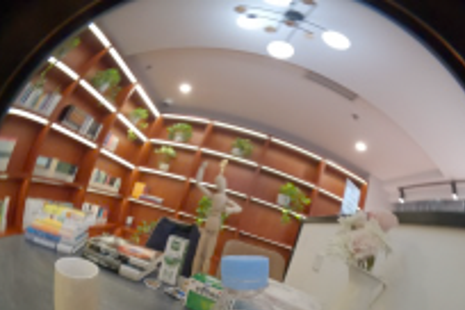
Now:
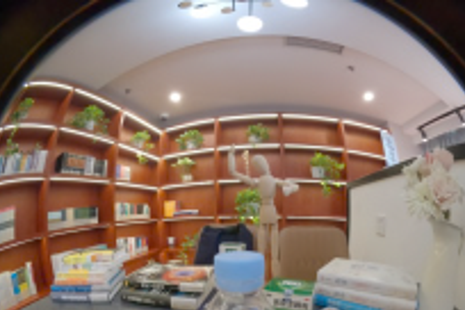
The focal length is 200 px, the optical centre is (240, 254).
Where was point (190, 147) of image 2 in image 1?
[177, 139]
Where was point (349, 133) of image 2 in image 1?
[328, 173]
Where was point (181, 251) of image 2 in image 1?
[135, 233]
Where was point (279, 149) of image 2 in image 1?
[255, 168]
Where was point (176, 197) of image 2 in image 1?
[148, 181]
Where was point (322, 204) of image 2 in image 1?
[277, 229]
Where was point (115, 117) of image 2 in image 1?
[126, 87]
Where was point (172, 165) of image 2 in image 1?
[155, 150]
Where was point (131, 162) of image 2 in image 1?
[121, 135]
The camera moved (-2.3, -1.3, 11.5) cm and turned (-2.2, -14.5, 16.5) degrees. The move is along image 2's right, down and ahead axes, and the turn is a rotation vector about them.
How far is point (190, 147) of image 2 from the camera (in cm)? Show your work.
Same point in image 1: (177, 139)
Lens distortion: too large to triangulate
Estimated depth ≈ 222.1 cm
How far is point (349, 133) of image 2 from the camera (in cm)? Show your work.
Same point in image 1: (328, 173)
Lens distortion: too large to triangulate
Estimated depth ≈ 194.3 cm
